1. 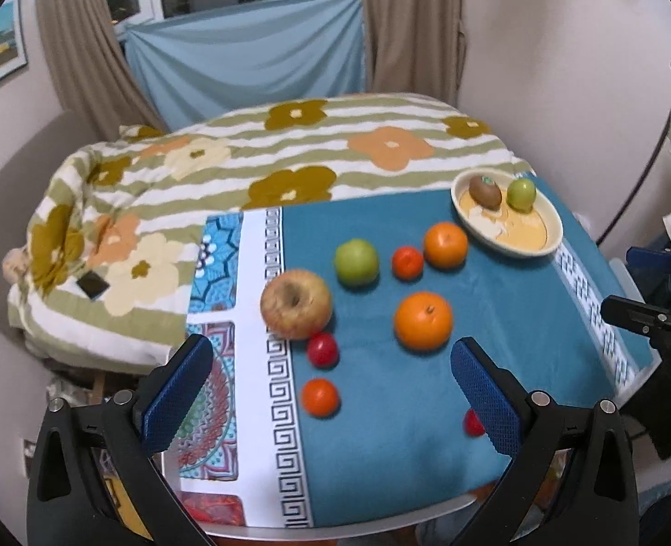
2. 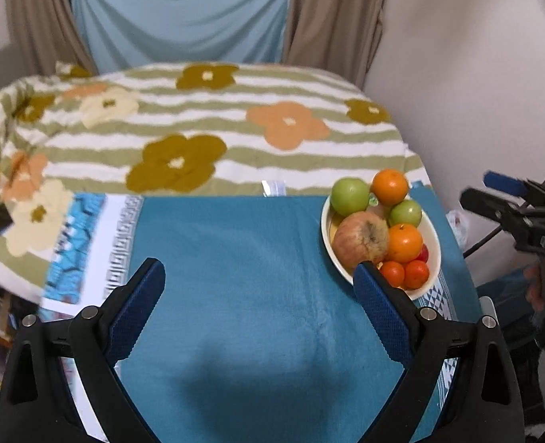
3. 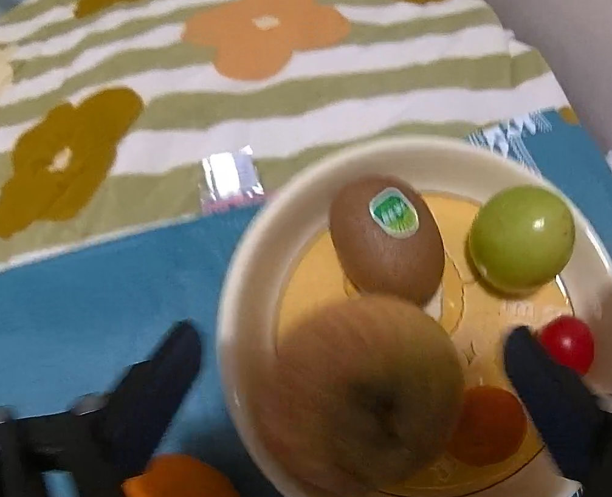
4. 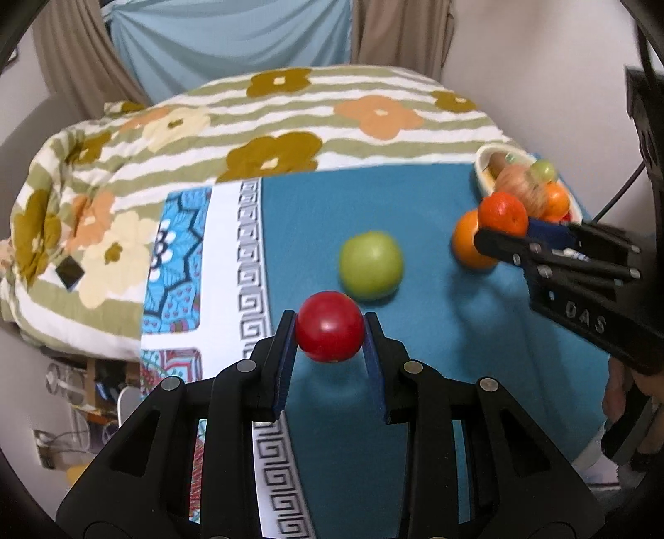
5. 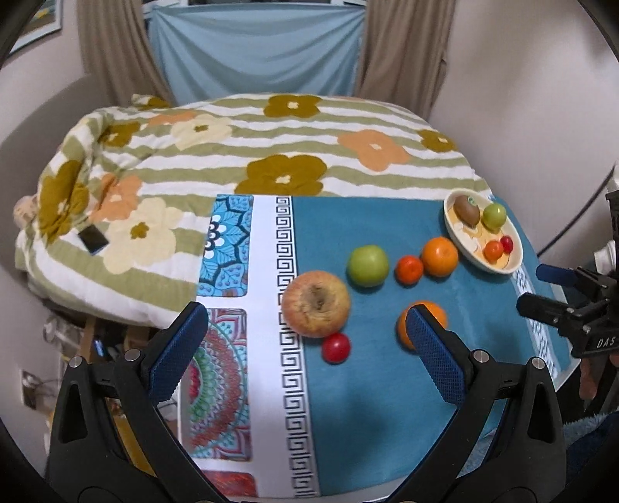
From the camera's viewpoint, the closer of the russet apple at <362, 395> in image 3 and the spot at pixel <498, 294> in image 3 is the russet apple at <362, 395> in image 3.
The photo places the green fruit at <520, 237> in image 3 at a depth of 14.3 cm.
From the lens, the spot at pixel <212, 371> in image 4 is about 17.4 cm away.
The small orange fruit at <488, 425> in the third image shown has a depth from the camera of 12.2 cm.
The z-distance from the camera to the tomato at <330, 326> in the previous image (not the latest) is 10.0 cm.
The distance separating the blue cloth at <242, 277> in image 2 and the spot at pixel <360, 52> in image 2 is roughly 144.4 cm.
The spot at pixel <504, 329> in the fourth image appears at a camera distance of 19.3 cm.
